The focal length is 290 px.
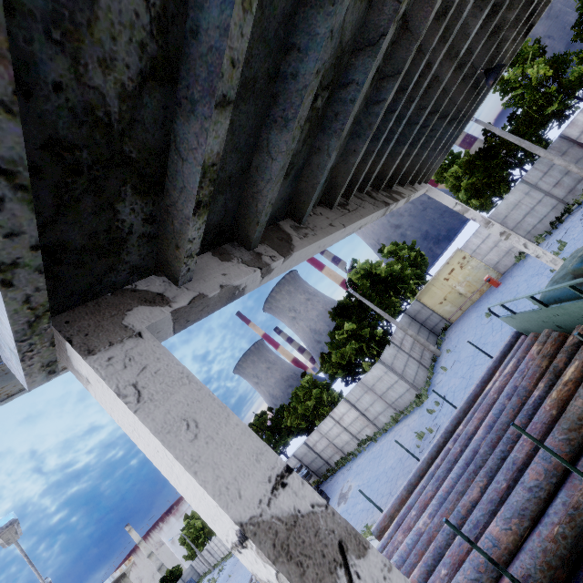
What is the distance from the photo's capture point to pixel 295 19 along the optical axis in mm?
2102

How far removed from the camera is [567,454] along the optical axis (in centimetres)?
375

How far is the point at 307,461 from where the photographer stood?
30.5 metres

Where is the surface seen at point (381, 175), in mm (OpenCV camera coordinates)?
(2310, -2990, 7504)

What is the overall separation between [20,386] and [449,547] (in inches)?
228

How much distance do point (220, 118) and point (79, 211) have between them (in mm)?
934

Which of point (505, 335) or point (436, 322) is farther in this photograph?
point (436, 322)

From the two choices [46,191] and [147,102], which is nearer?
[46,191]

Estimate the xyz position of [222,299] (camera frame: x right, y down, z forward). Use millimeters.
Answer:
(-629, 71, 2668)

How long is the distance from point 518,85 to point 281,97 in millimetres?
28427

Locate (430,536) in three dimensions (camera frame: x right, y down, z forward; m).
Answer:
(2.27, 4.00, 4.77)

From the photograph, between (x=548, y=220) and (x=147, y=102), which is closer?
(x=147, y=102)

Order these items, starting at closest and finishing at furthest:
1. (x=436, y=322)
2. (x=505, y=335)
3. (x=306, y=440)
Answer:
(x=505, y=335) → (x=436, y=322) → (x=306, y=440)

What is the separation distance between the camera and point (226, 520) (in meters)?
1.40

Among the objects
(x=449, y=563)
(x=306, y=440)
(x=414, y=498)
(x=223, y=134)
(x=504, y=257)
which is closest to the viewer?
(x=223, y=134)

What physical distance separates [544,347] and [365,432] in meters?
22.6

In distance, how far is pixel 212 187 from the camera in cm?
196

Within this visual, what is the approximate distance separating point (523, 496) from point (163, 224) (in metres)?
5.31

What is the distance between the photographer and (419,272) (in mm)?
35062

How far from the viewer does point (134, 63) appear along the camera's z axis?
1.39 m

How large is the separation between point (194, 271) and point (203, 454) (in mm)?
1502

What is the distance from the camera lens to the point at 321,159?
3.64 m

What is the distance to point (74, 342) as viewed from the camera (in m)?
1.70
